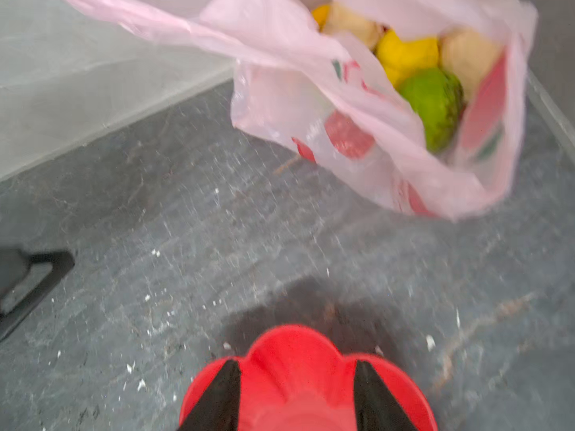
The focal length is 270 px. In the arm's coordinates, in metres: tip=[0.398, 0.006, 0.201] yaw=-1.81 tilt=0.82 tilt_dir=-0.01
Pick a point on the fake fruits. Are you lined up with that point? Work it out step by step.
Fake fruits: pixel (407, 51)
Going straight down, the gripper lands at: (340, 334)
Offset right in the picture ≈ 0.087 m
Offset up in the picture ≈ 0.251 m
Picture right, in the arm's axes = (cos(yaw), sin(yaw)) = (cos(-1.81), sin(-1.81)) = (-0.237, -0.972)
Picture up, in the arm's axes = (-sin(yaw), cos(yaw)) = (0.972, -0.237)
Move = offset right × picture right + offset up × picture up = 0.087 × (-0.237, -0.972) + 0.251 × (0.972, -0.237) = (0.223, -0.144) m
Goal = tip + move = (0.398, 0.006) + (0.223, -0.144) = (0.621, -0.138) m
Length of the move = √(0.223² + (-0.144)²) = 0.265 m
Lined up (within 0.02 m)? 0.265 ≥ 0.02, so no
